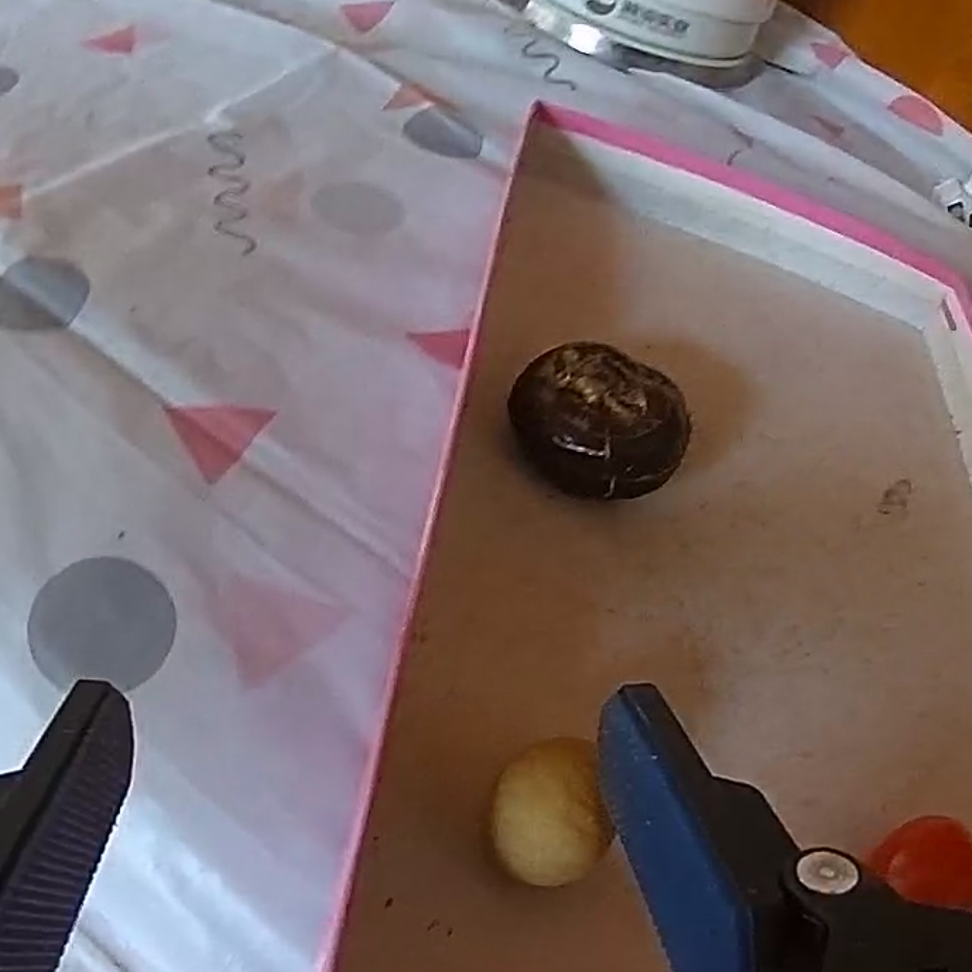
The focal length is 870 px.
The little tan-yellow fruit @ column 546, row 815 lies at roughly 13.6 centimeters from the camera.
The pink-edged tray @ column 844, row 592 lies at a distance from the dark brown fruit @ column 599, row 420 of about 8.7 centimeters.
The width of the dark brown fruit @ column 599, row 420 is 4.5 centimeters.
